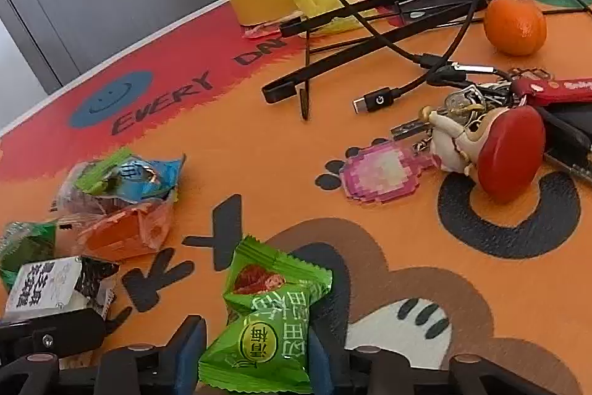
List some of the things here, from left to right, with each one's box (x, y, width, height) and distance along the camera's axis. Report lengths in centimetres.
1. orange candy wrapper: [55, 192, 119, 69], 23.3 cm
2. pink pixel keychain: [340, 141, 99, 62], 22.0 cm

